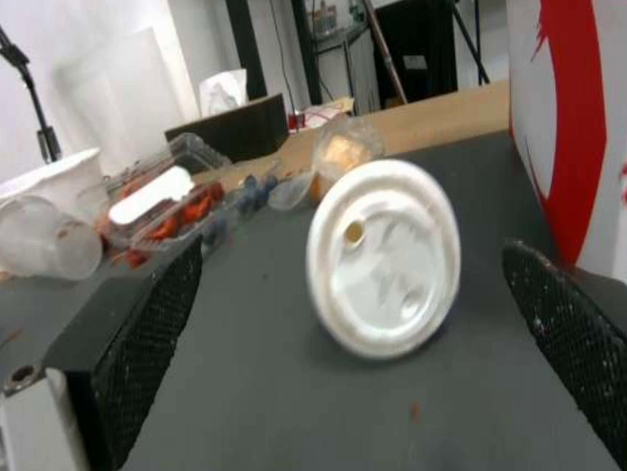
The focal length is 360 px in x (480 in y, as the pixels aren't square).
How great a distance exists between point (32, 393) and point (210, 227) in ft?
1.189

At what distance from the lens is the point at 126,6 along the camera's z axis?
77.8 centimetres

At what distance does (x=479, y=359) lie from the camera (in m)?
0.203

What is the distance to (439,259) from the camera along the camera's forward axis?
0.673 ft

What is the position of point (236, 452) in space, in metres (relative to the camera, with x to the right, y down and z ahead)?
(-0.045, 0.093, 0.208)

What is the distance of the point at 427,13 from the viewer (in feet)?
7.523

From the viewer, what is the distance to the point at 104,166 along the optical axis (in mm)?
939

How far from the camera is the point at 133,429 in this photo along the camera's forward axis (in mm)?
85

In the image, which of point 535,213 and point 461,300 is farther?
point 535,213

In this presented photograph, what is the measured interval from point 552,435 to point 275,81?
1.109 m

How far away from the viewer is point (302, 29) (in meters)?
1.344

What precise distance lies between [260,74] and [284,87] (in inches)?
11.48

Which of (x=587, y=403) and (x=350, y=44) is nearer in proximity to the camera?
(x=587, y=403)

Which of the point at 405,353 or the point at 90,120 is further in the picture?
the point at 90,120

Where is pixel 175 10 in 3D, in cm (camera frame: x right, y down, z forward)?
(-30.5, -37.3, 78.8)

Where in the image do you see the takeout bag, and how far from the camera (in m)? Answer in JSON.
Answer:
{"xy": [601, 110], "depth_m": 0.157}

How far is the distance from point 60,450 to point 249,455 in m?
0.154

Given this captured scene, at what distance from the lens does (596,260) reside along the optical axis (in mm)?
174
